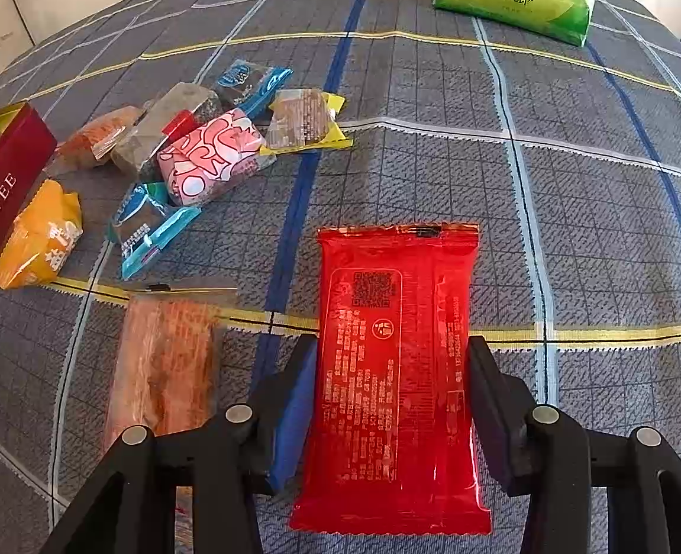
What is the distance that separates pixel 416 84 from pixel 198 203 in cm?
14.2

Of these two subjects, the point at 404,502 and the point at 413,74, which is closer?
the point at 404,502

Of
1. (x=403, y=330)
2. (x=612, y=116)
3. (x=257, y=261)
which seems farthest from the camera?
(x=612, y=116)

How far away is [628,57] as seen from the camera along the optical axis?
0.21 metres

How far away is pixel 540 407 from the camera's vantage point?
0.07 meters

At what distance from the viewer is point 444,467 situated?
9.6 centimetres

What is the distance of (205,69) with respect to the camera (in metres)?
0.23

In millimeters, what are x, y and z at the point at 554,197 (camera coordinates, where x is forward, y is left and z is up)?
(149, -102, 37)

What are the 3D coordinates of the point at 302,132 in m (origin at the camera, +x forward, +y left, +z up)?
(0.157, 0.019, 0.065)

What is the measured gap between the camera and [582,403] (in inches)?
4.29

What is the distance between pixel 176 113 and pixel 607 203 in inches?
9.05

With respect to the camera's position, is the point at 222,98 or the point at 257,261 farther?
the point at 222,98

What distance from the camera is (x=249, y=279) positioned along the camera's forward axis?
0.15 metres

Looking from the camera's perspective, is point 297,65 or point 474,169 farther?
point 297,65

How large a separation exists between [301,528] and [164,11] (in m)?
0.51

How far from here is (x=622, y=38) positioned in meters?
0.22

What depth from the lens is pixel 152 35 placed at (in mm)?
290

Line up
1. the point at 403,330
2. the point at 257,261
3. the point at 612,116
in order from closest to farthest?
the point at 403,330 < the point at 257,261 < the point at 612,116

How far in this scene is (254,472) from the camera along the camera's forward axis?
0.07 metres

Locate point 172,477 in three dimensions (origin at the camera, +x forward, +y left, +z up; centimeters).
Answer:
(7.0, 4.1, -4.8)

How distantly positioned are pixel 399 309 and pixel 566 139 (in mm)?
145

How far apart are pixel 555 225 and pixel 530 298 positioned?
0.04 metres

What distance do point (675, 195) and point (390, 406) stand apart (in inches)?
7.97
